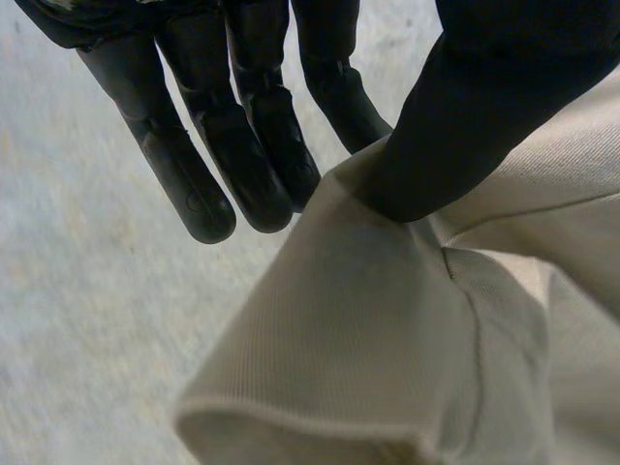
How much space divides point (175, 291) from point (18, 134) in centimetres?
31.7

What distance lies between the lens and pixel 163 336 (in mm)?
556

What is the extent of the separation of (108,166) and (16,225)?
145mm

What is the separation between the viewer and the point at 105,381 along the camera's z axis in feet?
1.737

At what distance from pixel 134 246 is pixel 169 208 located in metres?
0.075

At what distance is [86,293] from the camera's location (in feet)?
1.764

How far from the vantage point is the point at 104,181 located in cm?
56.1

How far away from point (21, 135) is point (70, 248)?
0.178 m

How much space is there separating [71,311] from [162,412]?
193mm

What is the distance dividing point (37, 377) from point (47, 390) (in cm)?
2.3

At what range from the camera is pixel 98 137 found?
566mm

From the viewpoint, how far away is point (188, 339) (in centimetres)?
56.4

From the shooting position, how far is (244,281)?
596 millimetres

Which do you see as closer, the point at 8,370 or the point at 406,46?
the point at 8,370

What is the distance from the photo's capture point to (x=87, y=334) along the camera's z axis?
53.1 cm

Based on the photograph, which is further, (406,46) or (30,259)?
(406,46)

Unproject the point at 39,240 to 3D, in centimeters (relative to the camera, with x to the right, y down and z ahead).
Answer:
(-38.3, 0.7, 53.1)

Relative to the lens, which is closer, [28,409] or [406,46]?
[28,409]

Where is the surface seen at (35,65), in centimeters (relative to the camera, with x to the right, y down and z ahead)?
(-40.7, -25.2, 55.6)

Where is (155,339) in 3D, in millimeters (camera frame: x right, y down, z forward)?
(-227, 152, 553)

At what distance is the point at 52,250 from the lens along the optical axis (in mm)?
534
